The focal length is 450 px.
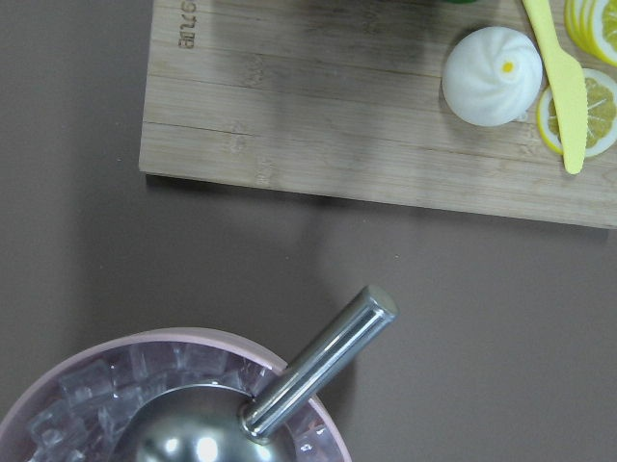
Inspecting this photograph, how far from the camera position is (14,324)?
324 mm

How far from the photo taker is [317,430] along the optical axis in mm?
259

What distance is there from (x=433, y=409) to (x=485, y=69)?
238 mm

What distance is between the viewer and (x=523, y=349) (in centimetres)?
32.6

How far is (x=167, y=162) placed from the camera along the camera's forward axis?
29.9 cm

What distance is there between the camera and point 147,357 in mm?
240

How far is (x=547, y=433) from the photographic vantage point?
13.04 inches

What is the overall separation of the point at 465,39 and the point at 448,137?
60 mm

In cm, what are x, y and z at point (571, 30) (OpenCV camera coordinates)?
(17.2, -13.1, 29.1)

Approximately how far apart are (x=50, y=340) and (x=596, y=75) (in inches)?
16.62

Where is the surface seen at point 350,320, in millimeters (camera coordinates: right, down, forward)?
(18, 40, 195)

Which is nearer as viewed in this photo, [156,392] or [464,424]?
[156,392]

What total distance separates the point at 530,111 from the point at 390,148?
9.6 centimetres

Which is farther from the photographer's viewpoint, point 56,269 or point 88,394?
point 56,269

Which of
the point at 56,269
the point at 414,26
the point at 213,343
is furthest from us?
the point at 56,269

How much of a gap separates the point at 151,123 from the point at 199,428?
7.58 inches

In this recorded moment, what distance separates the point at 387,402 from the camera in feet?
1.08

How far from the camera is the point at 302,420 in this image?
260 mm

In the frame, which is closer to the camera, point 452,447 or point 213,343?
point 213,343

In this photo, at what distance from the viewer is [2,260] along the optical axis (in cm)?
31.9

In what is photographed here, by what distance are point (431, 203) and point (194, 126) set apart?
0.17 meters

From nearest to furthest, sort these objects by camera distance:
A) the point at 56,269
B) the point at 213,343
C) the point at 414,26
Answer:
the point at 213,343 → the point at 414,26 → the point at 56,269

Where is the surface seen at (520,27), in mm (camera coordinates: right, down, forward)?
(139, -134, 293)
